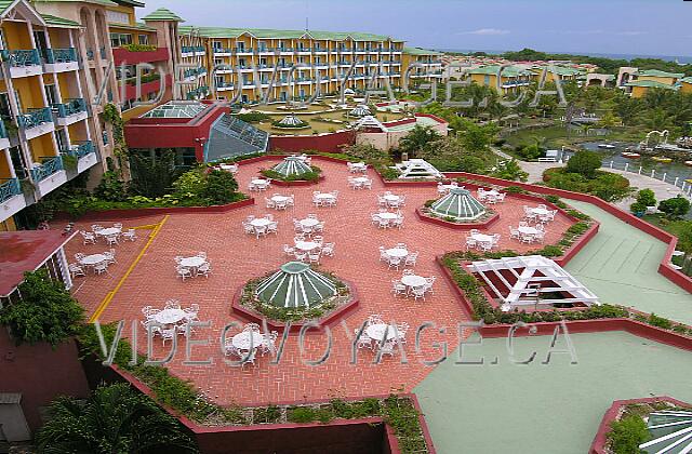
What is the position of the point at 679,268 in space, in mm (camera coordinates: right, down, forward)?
(12673, 1582, 17984)

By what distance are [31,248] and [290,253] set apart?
801cm

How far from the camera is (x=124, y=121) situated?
27.3 metres

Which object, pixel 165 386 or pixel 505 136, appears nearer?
pixel 165 386

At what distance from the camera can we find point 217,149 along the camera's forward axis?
30078 millimetres

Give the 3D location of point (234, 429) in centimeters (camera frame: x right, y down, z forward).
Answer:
(-229, 415, 969)

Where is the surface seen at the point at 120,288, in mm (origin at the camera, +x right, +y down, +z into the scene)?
(-7278, 1972, 15281)

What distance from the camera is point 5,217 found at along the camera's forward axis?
49.6 ft

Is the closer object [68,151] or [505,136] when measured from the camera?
[68,151]

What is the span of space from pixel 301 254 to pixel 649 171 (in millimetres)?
46692

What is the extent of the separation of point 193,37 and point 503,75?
5110 centimetres

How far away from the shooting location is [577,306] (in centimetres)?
1485

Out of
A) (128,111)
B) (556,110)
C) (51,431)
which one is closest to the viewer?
(51,431)

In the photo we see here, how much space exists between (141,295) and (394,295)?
7.96 meters

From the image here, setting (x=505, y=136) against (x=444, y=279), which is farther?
(x=505, y=136)

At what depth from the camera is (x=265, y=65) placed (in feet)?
207

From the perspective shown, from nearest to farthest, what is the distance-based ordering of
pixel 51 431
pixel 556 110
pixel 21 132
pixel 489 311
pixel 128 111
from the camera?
pixel 51 431, pixel 489 311, pixel 21 132, pixel 128 111, pixel 556 110

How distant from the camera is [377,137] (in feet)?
131

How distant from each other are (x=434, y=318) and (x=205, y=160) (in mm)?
19927

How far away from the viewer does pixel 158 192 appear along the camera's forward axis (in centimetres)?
2306

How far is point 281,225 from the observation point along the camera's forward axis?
20656mm

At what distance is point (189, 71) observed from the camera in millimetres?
41250

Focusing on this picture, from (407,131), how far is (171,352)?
108 feet
